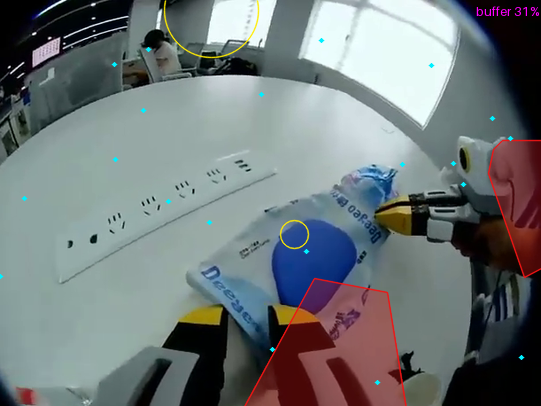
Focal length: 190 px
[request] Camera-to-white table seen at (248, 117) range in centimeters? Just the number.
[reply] 37.6
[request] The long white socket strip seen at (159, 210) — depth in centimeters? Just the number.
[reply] 17.9
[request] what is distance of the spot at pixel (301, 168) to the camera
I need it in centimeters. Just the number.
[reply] 28.9
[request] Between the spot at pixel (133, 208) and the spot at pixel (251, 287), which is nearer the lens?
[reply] spot at pixel (251, 287)
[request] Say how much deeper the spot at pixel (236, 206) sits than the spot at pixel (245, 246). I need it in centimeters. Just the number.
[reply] 6.5
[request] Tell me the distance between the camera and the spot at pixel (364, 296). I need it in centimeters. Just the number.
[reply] 16.3
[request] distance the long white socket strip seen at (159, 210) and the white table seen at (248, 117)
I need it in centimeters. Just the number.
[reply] 28.4
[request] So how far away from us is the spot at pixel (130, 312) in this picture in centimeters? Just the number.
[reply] 10.6
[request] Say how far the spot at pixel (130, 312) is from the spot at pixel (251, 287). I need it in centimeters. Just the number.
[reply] 11.0
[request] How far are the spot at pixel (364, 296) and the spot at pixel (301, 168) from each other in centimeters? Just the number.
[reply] 20.2
